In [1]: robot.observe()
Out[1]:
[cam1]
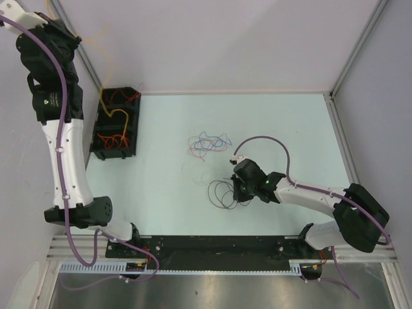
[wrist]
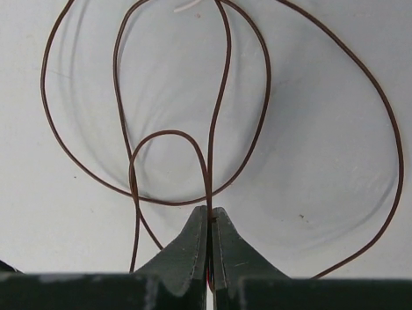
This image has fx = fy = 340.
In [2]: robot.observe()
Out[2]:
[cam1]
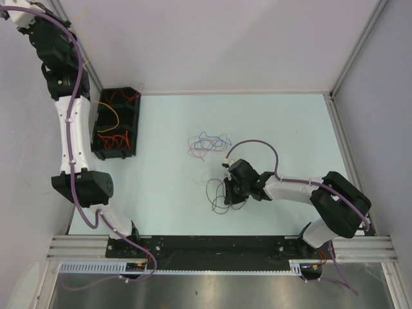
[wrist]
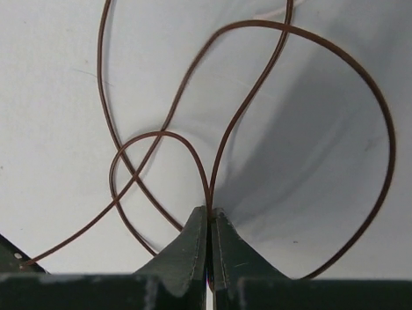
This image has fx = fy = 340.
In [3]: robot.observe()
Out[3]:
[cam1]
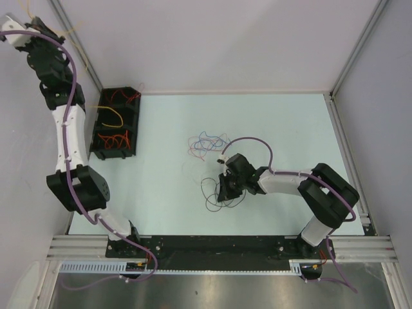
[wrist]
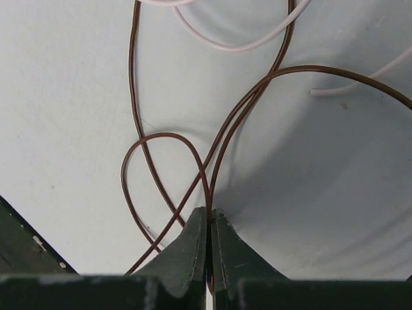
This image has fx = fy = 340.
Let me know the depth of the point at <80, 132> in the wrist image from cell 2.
0.169 meters
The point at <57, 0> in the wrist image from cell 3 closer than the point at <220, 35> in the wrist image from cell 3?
no
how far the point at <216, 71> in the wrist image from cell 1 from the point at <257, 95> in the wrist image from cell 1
0.022 meters
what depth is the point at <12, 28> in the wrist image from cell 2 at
0.164 meters
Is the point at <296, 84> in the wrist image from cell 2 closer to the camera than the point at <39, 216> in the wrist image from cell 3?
yes
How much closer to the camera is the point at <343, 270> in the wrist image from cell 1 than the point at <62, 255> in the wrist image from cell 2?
0.039 meters
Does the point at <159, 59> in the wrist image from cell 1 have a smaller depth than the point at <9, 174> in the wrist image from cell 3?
yes
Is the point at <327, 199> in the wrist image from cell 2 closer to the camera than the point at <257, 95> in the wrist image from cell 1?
yes
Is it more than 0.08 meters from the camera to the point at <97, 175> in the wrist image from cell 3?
yes
